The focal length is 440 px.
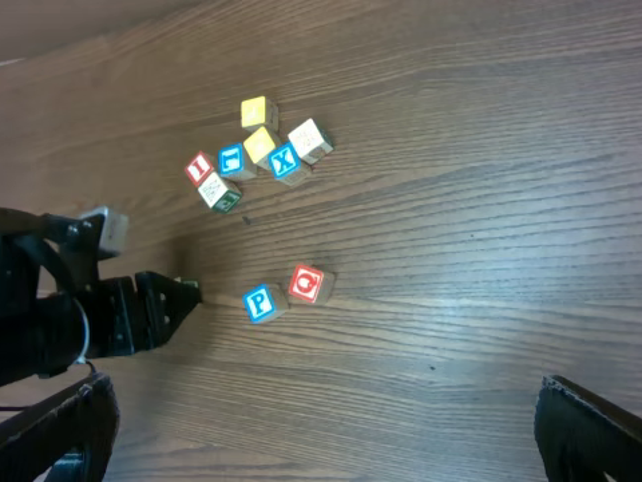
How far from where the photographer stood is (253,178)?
487 millimetres

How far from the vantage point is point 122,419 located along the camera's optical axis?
52.4 centimetres

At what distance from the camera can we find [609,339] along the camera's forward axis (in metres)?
0.33

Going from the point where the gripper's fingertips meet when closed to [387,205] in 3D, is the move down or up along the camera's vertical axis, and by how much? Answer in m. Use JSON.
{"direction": "up", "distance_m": 0.069}

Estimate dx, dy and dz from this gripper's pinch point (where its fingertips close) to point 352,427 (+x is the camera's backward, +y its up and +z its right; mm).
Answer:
(-311, -140, 29)

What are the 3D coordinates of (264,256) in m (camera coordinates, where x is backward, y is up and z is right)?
(-0.469, -0.017, -0.061)

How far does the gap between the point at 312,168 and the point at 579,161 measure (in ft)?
0.81

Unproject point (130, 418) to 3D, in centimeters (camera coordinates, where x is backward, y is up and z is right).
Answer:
(-51.9, -21.3, -22.8)

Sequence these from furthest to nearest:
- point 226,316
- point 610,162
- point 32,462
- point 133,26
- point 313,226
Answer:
1. point 133,26
2. point 226,316
3. point 313,226
4. point 610,162
5. point 32,462

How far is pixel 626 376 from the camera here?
323 mm

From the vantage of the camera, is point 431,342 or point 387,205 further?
point 387,205

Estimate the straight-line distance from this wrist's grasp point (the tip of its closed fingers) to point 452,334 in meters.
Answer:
0.31

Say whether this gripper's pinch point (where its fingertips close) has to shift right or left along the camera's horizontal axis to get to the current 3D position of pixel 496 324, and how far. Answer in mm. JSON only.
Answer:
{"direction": "right", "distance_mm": 148}

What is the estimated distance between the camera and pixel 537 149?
36.9 cm

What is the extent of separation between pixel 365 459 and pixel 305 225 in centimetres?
23.1

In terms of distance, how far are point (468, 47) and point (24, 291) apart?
419mm

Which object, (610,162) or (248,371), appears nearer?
(610,162)

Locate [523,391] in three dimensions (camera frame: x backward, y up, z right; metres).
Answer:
(-0.350, -0.123, 0.165)

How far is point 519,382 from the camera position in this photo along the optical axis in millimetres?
353

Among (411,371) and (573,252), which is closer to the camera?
(573,252)

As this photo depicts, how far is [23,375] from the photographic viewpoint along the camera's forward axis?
30.8 cm

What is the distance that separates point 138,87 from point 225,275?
30.0cm

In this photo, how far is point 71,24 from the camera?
24.83 inches

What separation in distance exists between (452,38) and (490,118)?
9.1 cm

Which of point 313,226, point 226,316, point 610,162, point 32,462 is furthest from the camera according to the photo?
point 226,316

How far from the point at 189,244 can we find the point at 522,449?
0.40 metres

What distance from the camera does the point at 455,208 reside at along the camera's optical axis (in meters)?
0.39
